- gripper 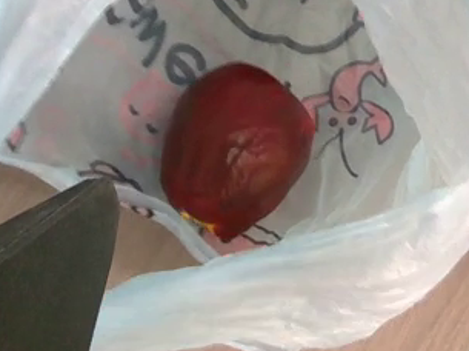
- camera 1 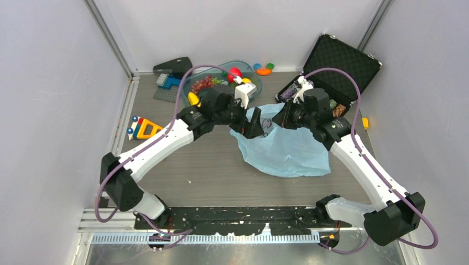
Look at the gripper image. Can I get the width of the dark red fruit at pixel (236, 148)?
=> About 72 millimetres.
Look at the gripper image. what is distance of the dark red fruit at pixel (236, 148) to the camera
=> About 323 millimetres.
